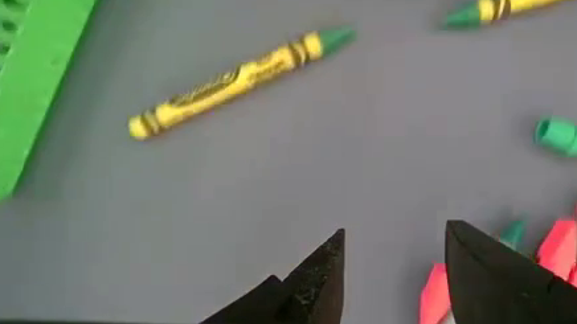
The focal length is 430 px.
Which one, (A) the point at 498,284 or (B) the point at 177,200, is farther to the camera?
(B) the point at 177,200

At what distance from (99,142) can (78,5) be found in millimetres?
51

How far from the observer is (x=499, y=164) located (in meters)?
0.151

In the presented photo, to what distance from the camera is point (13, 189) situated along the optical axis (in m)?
0.185

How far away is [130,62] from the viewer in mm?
178

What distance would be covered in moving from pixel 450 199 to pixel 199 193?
0.097 metres

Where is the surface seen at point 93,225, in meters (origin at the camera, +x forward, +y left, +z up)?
(0.180, 0.076, -0.025)

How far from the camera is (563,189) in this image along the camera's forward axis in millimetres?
146

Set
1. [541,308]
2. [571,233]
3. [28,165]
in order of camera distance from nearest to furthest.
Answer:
[541,308] → [571,233] → [28,165]

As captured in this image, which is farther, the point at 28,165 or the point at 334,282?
the point at 28,165

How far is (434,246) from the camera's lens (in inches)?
6.10

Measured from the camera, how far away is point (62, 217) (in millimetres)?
183

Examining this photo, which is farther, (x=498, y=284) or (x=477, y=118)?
(x=477, y=118)

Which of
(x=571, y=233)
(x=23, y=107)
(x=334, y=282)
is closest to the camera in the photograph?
(x=334, y=282)

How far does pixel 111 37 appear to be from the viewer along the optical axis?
18.0 centimetres

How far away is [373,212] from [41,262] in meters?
0.135

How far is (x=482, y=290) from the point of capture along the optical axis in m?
0.075

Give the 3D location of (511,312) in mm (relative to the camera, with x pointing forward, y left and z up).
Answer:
(64, -36, -24)

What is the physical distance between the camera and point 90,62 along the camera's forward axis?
0.181 m

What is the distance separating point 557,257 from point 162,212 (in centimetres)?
14.8

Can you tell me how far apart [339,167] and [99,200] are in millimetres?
96

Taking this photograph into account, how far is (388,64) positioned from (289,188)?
0.061m

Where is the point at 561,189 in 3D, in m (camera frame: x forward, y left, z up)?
(0.146, -0.101, -0.010)
